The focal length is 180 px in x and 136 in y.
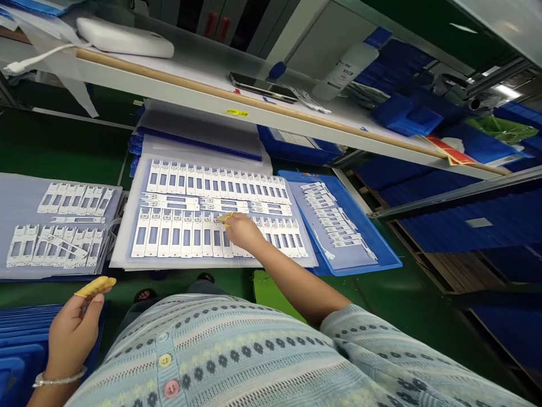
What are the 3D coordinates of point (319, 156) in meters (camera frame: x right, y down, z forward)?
(0.312, -0.443, 1.458)

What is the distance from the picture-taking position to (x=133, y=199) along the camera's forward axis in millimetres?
339

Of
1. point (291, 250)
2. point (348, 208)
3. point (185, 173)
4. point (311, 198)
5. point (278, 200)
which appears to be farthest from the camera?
point (348, 208)

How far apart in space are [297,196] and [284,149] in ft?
1.751

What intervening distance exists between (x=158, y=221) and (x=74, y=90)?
0.366 meters

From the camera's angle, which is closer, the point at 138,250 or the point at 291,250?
the point at 138,250

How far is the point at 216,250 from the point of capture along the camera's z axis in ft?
1.318

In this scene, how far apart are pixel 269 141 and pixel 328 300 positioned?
1.075 m

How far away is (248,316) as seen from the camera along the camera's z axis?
0.201 metres

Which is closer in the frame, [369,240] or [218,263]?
[218,263]

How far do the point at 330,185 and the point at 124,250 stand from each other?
3.363 feet

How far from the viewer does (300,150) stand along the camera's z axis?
134.1 cm

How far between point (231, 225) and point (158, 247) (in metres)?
0.172

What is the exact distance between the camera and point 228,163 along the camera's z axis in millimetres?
630

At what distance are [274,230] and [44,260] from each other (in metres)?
0.642

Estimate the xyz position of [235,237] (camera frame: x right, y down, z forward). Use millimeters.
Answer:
(-72, 95, 373)

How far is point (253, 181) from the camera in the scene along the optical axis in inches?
23.94

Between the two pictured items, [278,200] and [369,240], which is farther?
[369,240]

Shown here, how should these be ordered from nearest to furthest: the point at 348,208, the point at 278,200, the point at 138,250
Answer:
1. the point at 138,250
2. the point at 278,200
3. the point at 348,208

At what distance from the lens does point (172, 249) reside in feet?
1.109

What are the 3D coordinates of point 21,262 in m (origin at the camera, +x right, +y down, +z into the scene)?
(-0.614, 0.206, 0.257)

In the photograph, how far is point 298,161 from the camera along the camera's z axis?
1.371 metres

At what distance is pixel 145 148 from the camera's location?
1.508 feet
